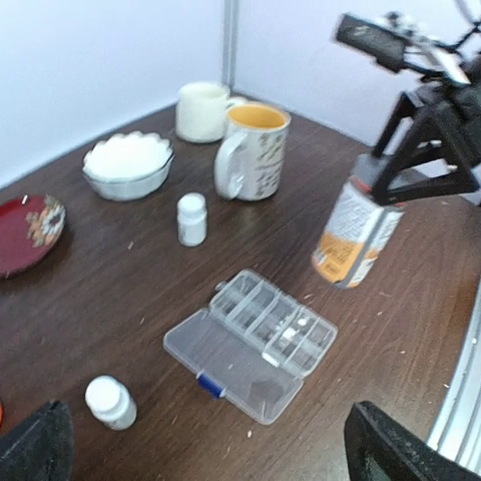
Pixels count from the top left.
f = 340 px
Would the fingertips go beyond being level with the small white bottle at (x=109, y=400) if the gripper moved 0.2 metres the way it points? Answer yes or no.
=> Yes.
quick one: does the small white bottle have to move left or right to line up with the gripper?
=> right
